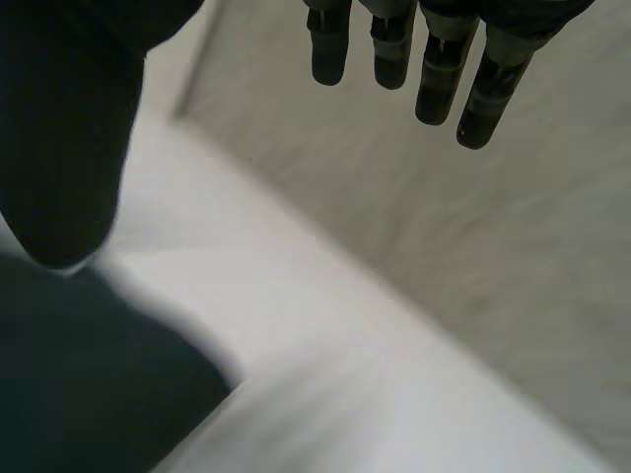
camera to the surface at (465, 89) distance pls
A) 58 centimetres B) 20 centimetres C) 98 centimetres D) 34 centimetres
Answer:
A
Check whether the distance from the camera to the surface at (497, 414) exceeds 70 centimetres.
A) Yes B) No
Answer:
B
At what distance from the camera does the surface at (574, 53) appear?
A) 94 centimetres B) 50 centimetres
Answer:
B
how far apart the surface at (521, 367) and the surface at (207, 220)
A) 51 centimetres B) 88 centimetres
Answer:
A
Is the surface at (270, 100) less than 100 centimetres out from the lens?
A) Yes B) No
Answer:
A
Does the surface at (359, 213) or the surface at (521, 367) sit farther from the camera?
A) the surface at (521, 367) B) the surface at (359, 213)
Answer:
B
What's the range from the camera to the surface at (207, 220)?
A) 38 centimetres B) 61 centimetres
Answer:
B
